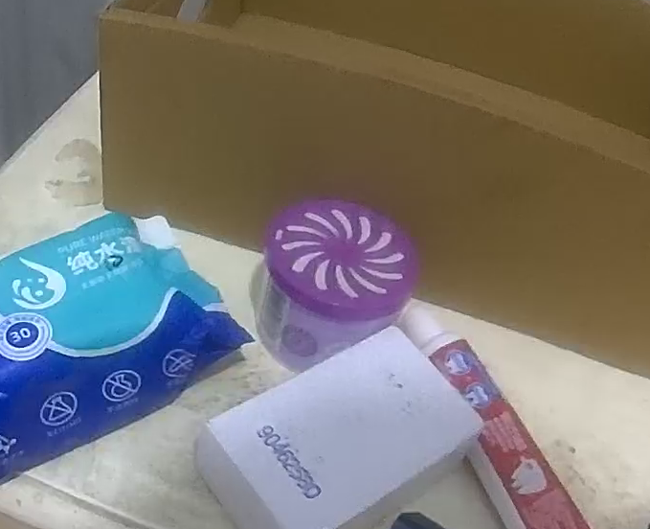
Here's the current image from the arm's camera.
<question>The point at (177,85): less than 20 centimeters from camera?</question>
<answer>nope</answer>
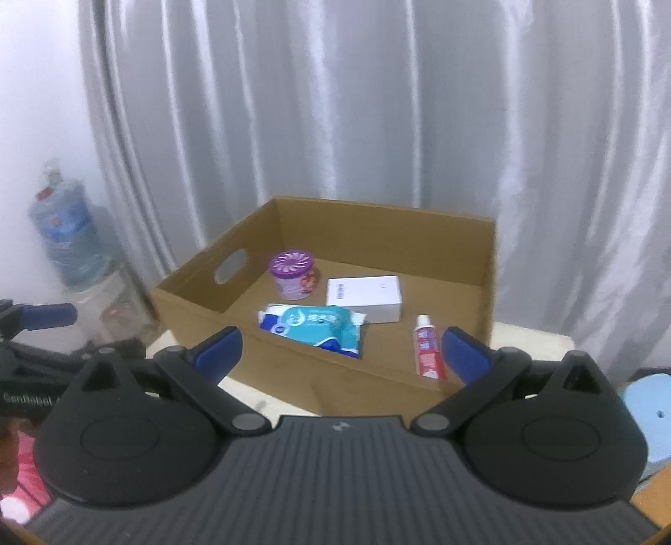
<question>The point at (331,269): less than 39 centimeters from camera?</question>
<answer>nope</answer>
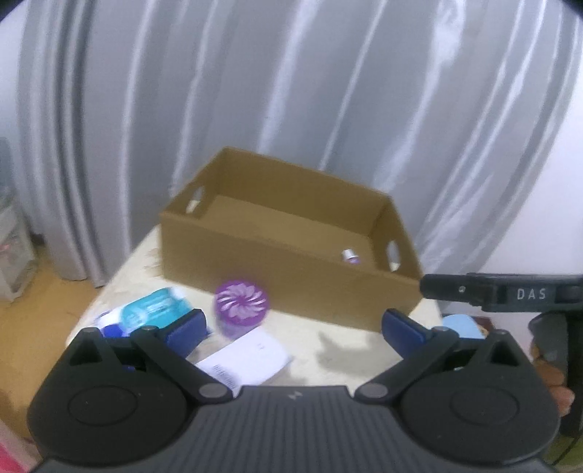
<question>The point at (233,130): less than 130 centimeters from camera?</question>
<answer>yep</answer>
